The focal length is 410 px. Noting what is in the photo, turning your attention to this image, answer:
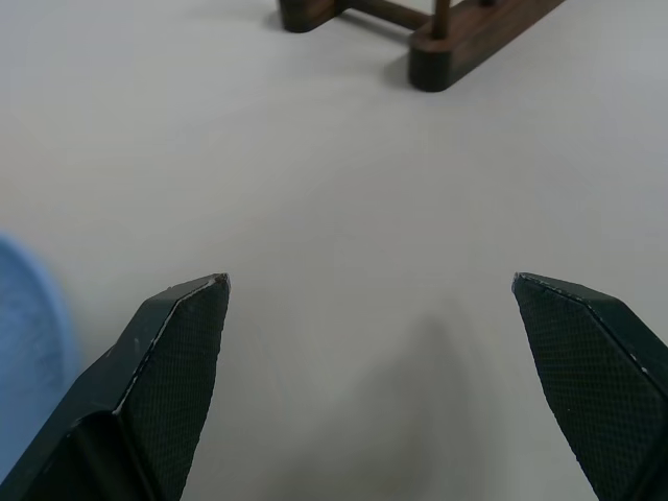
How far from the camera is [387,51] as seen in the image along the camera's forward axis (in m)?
0.221

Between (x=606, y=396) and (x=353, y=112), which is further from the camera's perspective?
(x=353, y=112)

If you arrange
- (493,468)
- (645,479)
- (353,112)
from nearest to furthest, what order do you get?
(645,479)
(493,468)
(353,112)

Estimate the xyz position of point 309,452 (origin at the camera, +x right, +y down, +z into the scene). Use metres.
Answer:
(-0.006, 0.051, 0.103)

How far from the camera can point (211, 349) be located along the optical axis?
0.288ft

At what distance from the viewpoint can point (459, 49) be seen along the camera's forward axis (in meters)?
0.190

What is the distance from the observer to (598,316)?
0.071m

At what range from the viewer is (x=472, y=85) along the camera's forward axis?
19.7 cm

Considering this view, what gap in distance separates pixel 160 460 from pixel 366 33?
23.6 cm

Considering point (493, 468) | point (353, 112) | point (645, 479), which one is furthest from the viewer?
point (353, 112)

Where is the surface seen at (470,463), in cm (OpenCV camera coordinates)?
(3.2, 5.1, 9.7)

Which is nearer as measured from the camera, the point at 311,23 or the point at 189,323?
the point at 189,323

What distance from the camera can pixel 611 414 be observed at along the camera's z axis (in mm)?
66

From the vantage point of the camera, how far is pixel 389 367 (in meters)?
0.118

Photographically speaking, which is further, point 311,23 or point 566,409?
point 311,23

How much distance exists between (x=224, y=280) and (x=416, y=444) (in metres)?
0.064

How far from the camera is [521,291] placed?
9.9 cm

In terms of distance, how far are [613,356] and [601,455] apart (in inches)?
0.69

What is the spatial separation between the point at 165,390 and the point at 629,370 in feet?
0.238

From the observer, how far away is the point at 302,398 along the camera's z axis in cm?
11.2

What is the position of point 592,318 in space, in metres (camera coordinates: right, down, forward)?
(0.045, 0.012, 0.072)

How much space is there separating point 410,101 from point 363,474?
0.525 ft

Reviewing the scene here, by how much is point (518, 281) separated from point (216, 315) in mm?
72
